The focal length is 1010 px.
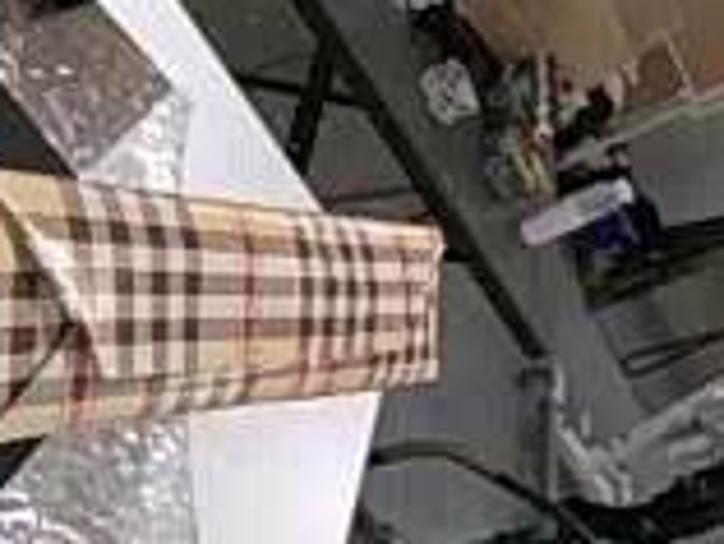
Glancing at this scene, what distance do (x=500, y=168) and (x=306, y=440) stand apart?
0.956 metres

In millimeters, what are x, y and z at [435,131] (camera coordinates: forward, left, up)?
(1501, -113, 211)

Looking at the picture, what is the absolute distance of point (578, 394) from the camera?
401.2cm

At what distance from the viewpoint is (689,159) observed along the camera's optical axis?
5666mm

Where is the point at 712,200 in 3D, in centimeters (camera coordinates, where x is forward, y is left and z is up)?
(561.0, -202.9, 41.6)

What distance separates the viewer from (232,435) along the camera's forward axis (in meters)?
0.695

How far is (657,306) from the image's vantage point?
15.526 feet

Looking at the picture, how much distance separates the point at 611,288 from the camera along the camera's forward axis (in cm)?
472.5

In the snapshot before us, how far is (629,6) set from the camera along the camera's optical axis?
5.994 ft

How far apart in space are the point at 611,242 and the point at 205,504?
4458mm

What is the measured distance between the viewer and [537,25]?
1.833 metres

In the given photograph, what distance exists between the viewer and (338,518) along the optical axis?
752mm

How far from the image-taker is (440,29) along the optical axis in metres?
1.572

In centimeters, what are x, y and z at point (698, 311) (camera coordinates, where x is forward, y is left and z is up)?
(467.6, -162.3, -18.8)

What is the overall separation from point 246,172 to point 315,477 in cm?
25.7
